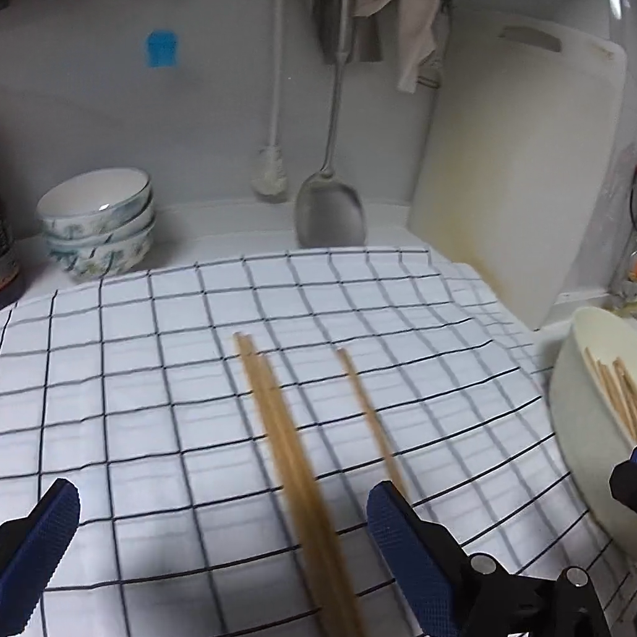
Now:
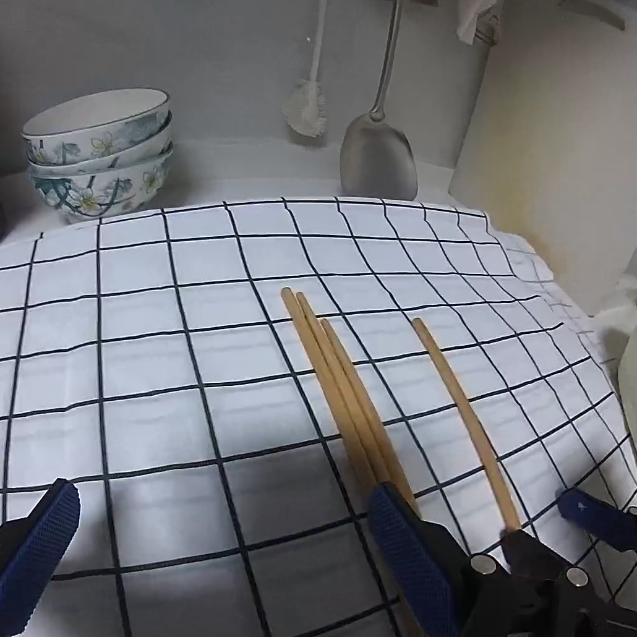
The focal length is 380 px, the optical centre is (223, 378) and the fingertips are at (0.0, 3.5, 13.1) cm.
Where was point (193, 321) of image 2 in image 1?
[169, 360]
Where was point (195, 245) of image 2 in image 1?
[172, 301]
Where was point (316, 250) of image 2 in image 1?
[267, 299]
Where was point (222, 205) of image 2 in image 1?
[194, 265]
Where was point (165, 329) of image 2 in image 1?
[149, 366]
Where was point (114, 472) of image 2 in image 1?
[113, 461]
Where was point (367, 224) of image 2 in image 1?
[313, 273]
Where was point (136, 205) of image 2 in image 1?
[128, 267]
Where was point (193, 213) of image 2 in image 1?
[171, 274]
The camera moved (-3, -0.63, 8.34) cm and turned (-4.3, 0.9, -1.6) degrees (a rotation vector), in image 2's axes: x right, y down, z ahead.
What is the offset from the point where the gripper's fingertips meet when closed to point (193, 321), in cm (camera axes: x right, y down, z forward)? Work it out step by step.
In image 1: (169, 360)
Lens distortion: small
With the camera's turn undone = (169, 360) rotated by (4.3, -0.9, 1.6) degrees = (163, 330)
Parallax in x = 163 - 193 = -30 px
Pixels from centre = 163 - 223 = -60 px
Depth = (focal length * move right - pixels from centre * move ahead) / parallax = (380 * (-3) - (-60) * 8.34) / (-30) = (-1140 - (-500.4)) / (-30) = -639.6 / (-30) = 21.3 cm
Right of the camera = (x - centre x) * depth / focal length = (193 - 223) * 21.3 / 380 = -1.7 cm
Down from the camera = (y - centre y) * depth / focal length = (321 - 378) * 21.3 / 380 = -3.2 cm
Offset = (right, down, depth) - fingertips = (-1.7, -3.2, 21.3) - (0.0, 3.5, 13.1) = (-1.7, -6.7, 8.2) cm
Between the fingers? no
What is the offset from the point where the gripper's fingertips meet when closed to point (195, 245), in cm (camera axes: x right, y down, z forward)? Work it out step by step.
In image 1: (172, 301)
Lens distortion: small
With the camera's turn undone = (172, 301) rotated by (4.3, -0.9, 1.6) degrees = (168, 269)
Parallax in x = 168 - 195 = -27 px
Pixels from centre = 168 - 223 = -55 px
Depth = (focal length * move right - pixels from centre * move ahead) / parallax = (380 * (-3) - (-55) * 8.34) / (-27) = (-1140 - (-458.7)) / (-27) = -681.3 / (-27) = 25.2 cm
Right of the camera: about -2.0 cm
Down from the camera: about -9.3 cm
Offset = (right, down, depth) - fingertips = (-2.0, -9.3, 25.2) - (0.0, 3.5, 13.1) = (-2.0, -12.8, 12.1) cm
Between the fingers? no
